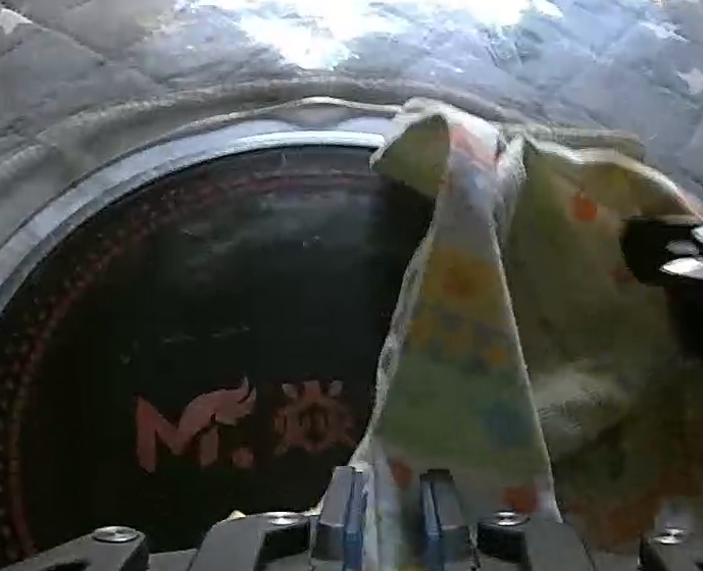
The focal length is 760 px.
Is the spot at [158, 246] at a shallower depth than the spot at [76, 425]?
No.
What's the range from the camera to the spot at [331, 313]?
24.3 centimetres.
Now determine: the spot at [656, 397] or the spot at [199, 118], which is farther from the camera?
The spot at [199, 118].
Can you measure the spot at [656, 397] to the spot at [348, 196]?
13.1 centimetres.
Now find how far the spot at [158, 246] is from the spot at [76, 425].
7.1 centimetres.
From this vantage point, how far off is the spot at [208, 38]?
33.0 centimetres.
what is distance of the spot at [348, 196] to the camera
27.4 centimetres.
Judging from the image, how far is the spot at [208, 38] from the spot at [199, 118]?
5.8 centimetres.
